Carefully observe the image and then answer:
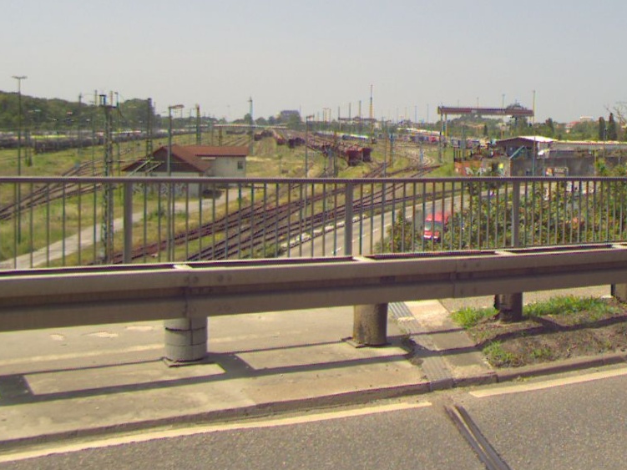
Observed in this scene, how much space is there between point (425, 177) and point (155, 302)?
15.8 feet

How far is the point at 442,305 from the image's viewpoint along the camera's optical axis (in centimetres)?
745

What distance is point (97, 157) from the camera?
5291 centimetres

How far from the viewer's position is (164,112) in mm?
44499

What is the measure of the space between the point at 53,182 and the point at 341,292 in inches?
133

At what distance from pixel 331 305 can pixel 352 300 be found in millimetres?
169

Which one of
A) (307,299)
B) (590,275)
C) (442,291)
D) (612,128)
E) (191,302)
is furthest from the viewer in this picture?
(612,128)

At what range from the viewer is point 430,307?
23.7 feet

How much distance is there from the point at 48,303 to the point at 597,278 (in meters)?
4.27

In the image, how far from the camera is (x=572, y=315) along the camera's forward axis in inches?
266

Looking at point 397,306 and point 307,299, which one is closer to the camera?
point 307,299

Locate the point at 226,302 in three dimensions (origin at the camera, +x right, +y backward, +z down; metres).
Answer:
(-0.54, -5.41, 0.41)

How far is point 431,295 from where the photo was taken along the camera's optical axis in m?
5.97

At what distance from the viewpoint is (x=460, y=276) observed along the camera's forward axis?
6.20 metres

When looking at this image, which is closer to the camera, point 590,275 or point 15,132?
point 590,275

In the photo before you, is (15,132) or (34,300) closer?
(34,300)

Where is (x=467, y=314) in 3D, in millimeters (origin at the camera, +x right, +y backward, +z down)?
(1302, -6867, 640)

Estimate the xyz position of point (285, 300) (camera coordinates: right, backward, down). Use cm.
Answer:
(-18, -556, 41)

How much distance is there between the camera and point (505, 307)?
22.0 ft

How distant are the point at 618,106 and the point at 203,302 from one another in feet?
53.9

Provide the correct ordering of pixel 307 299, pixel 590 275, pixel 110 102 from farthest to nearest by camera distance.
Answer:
1. pixel 110 102
2. pixel 590 275
3. pixel 307 299

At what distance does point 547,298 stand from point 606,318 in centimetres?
65

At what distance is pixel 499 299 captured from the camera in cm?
665
